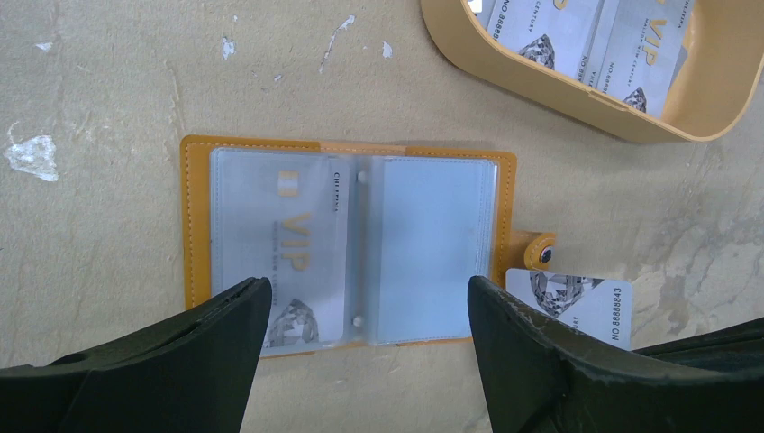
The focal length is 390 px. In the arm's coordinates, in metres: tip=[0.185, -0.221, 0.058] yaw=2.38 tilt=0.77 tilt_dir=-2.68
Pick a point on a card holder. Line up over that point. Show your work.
Card holder: at (367, 223)
Where the gripper would land: (346, 265)
Gap right in the image ~ 0.009 m
Gap up in the image ~ 0.020 m
Image right, in the arm's axes = (cos(yaw), sin(yaw)) = (cos(2.38), sin(2.38)) = (-0.724, 0.690)
Image up, in the arm's axes = (-sin(yaw), cos(yaw)) = (-0.690, -0.724)
Move = gap right * image right + gap up * image up = 0.009 * (-0.724, 0.690) + 0.020 * (-0.690, -0.724) = (-0.020, -0.008) m
Target = tip + move = (0.185, -0.221) + (-0.020, -0.008) = (0.165, -0.229) m
Length of the move = sqrt((-0.020)**2 + (-0.008)**2) = 0.022 m
Lined up already (within 0.02 m)? 0.022 >= 0.02, so no
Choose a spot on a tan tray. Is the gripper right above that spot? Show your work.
Tan tray: at (717, 80)
Where the gripper would land: (346, 265)
Gap right in the image ~ 0.215 m
Gap up in the image ~ 0.099 m
Image right, in the arm's axes = (cos(yaw), sin(yaw)) = (cos(2.38), sin(2.38)) = (-0.724, 0.690)
Image up, in the arm's axes = (-sin(yaw), cos(yaw)) = (-0.690, -0.724)
Move = gap right * image right + gap up * image up = 0.215 * (-0.724, 0.690) + 0.099 * (-0.690, -0.724) = (-0.224, 0.077) m
Target = tip + move = (0.185, -0.221) + (-0.224, 0.077) = (-0.039, -0.144) m
Length of the move = sqrt((-0.224)**2 + 0.077**2) = 0.237 m
Lined up (within 0.02 m)? 0.237 >= 0.02, so no
